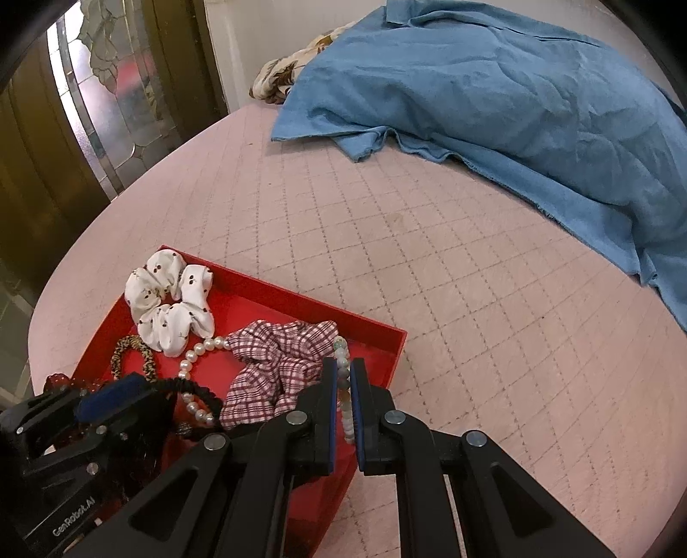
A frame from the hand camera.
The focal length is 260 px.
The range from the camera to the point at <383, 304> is 21 cm.
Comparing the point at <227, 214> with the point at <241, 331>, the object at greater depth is the point at <227, 214>.
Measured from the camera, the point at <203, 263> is 20 cm away.
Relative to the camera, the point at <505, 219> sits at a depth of 27 cm.
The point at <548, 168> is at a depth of 27 cm.
